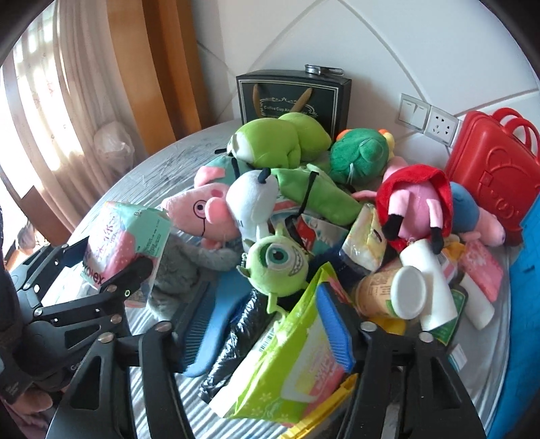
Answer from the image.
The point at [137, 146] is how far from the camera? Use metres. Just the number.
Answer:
1.065
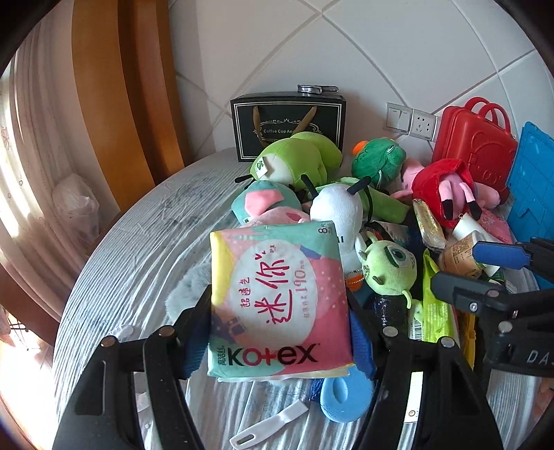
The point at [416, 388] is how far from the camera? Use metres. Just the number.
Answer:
0.125
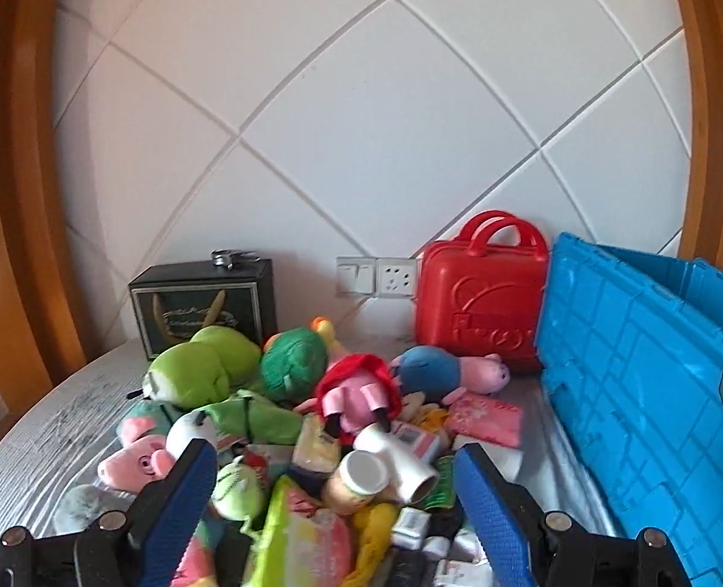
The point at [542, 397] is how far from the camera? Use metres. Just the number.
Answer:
0.609
